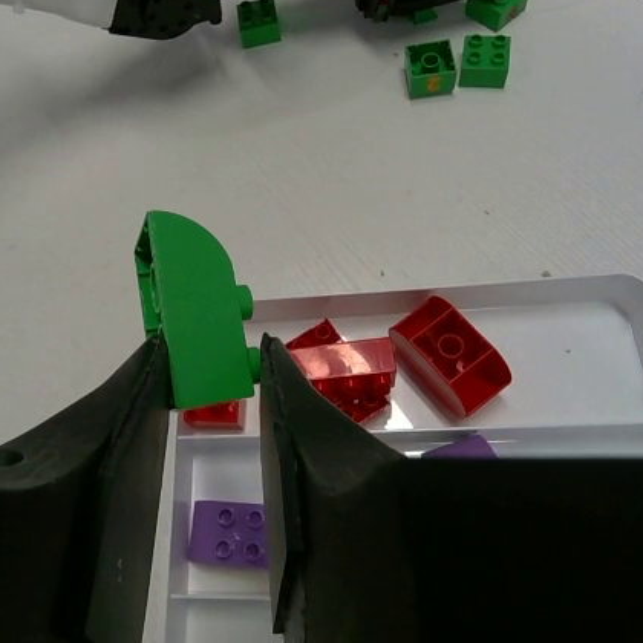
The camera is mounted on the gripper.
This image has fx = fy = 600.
Question: Roughly how long would you say the rounded green lego at pixel 196,303 is, in inches?
Answer: 1.8 in

Question: hey which is further back, the white tray at pixel 633,310 or the rounded green lego at pixel 196,303
Answer: the white tray

